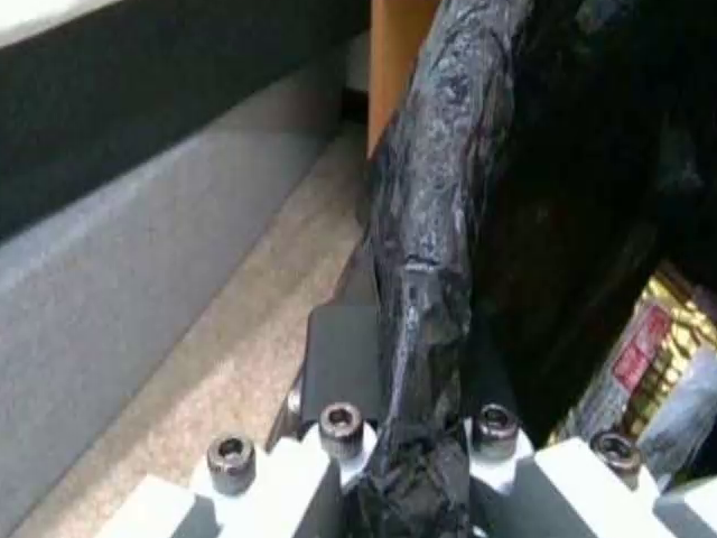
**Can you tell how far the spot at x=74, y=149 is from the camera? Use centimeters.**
roughly 45.1 cm

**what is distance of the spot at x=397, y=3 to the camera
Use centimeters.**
roughly 64.7 cm

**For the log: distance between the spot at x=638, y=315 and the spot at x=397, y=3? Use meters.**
roughly 0.472 m

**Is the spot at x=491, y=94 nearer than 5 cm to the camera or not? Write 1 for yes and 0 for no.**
0

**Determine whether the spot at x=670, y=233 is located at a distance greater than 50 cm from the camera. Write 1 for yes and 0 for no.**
0

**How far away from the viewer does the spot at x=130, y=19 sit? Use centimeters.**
roughly 45.2 cm

